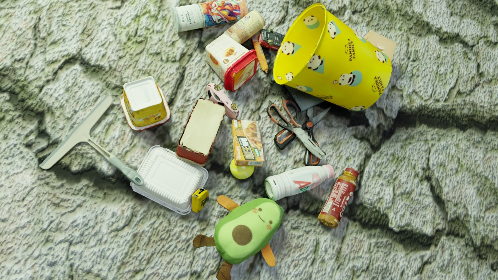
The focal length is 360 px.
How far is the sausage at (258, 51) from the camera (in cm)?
107.8
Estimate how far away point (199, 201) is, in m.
0.91
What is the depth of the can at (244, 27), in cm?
104.7
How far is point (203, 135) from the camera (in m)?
0.89
